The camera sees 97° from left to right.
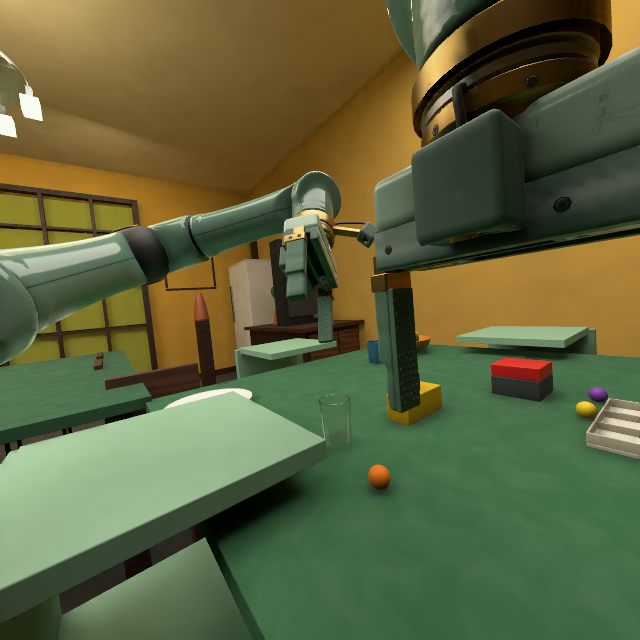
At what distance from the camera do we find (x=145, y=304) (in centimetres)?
402.4

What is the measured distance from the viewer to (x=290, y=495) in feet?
1.433

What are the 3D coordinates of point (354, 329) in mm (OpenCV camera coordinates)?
(369, 102, 3031)

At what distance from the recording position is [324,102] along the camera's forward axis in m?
2.933

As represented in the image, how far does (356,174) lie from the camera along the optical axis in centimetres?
295.0

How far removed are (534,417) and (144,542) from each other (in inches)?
28.70

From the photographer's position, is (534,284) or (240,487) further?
(534,284)

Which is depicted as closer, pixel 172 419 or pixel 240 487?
pixel 240 487

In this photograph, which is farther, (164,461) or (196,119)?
(196,119)

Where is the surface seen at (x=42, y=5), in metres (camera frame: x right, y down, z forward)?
(-1.784, -2.022, 1.823)

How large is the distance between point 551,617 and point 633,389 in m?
0.771

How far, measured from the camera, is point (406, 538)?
0.340 metres

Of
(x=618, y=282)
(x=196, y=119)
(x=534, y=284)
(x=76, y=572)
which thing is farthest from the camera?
(x=196, y=119)

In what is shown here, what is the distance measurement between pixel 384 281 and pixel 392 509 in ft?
1.195

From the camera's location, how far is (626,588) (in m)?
0.264

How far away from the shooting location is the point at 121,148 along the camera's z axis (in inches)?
133.80

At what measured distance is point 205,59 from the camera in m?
2.315

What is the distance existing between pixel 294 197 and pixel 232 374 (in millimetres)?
4640

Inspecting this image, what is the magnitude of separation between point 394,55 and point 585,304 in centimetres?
249.5

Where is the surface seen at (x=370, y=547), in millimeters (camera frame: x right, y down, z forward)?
(59, 267, 332)

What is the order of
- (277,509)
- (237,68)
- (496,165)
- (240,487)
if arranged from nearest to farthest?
(496,165) < (240,487) < (277,509) < (237,68)

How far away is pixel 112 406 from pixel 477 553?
106.5 centimetres

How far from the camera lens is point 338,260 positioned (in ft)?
10.860
